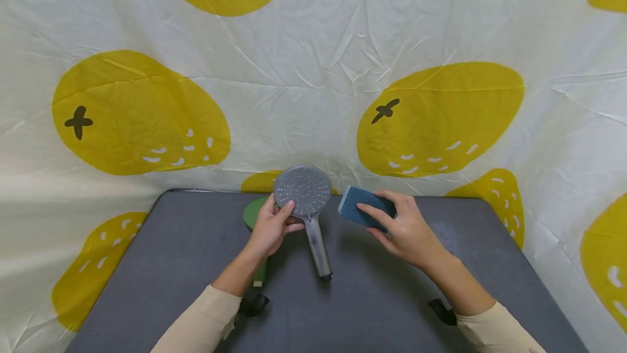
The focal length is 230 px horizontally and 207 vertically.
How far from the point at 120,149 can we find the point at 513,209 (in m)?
0.961

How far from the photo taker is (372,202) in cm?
42.2

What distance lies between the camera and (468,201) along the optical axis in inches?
28.52

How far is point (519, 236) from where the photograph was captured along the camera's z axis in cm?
57.8

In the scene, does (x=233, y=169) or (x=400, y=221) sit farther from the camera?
(x=233, y=169)

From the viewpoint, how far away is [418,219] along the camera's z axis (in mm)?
384

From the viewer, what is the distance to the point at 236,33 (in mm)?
353

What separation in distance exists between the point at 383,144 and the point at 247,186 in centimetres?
41.8

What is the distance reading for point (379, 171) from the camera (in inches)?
23.45

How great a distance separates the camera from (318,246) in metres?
0.455

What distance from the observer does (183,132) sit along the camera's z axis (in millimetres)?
551

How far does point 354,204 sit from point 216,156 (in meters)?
0.389

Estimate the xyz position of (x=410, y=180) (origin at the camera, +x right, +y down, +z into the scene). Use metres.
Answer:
(0.284, 0.016, 0.637)

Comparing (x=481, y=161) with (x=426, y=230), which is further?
(x=481, y=161)

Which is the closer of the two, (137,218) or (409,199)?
(409,199)

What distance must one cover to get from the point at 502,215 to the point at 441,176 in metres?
0.222

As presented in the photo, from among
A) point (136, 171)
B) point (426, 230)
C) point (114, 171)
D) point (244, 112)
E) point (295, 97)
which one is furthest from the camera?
point (136, 171)

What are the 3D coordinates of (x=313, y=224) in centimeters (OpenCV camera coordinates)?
(1.0, 10.9, 46.3)

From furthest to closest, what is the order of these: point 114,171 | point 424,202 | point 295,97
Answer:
point 424,202 → point 114,171 → point 295,97

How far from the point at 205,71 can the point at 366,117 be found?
0.318 metres

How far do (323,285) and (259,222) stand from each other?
0.239 m

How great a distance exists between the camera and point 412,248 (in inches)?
14.30

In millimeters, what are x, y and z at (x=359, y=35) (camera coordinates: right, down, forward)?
(77, -234, 345)
